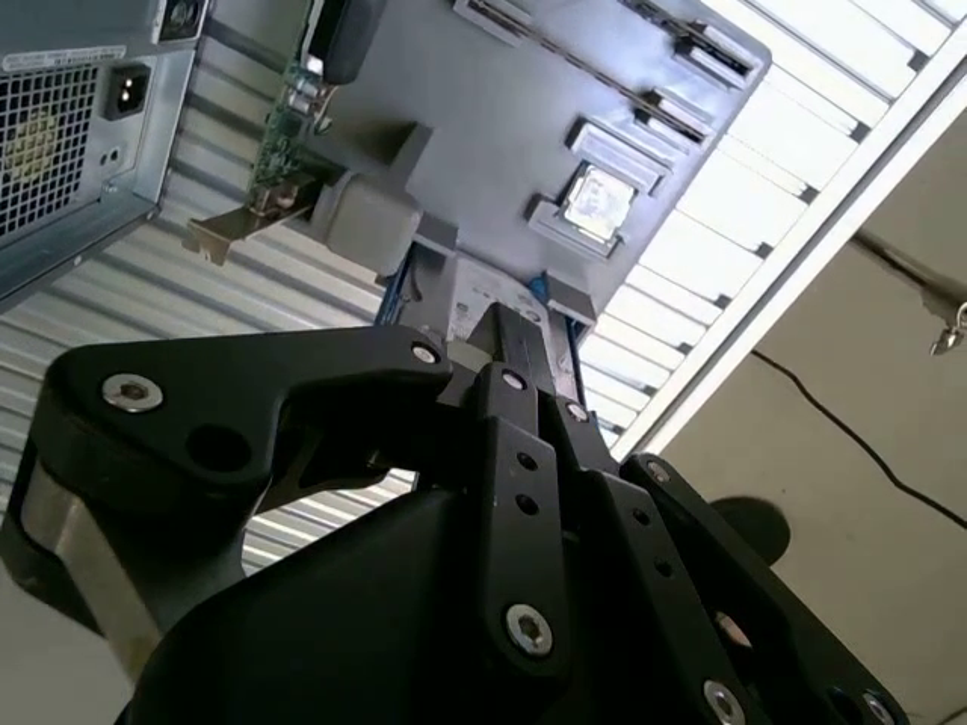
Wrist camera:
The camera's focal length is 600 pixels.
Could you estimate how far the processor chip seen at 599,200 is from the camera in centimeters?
33.7 centimetres
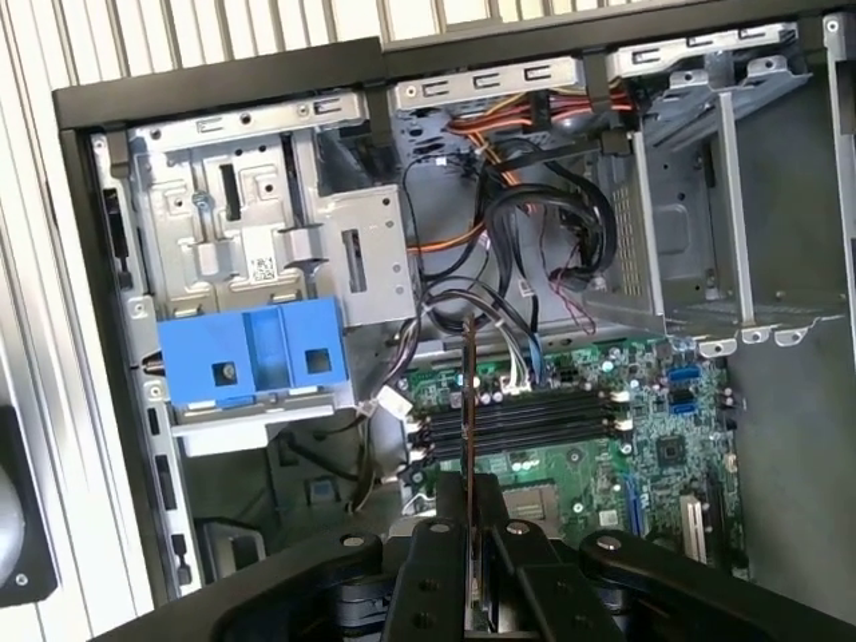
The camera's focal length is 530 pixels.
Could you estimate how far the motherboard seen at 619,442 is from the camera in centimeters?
38.9 centimetres
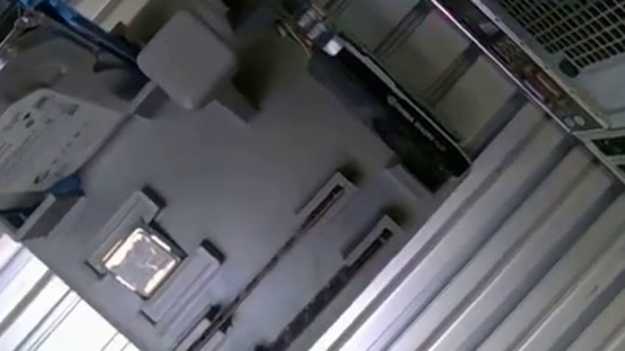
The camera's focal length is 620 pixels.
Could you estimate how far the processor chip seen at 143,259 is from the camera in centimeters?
35.8 centimetres
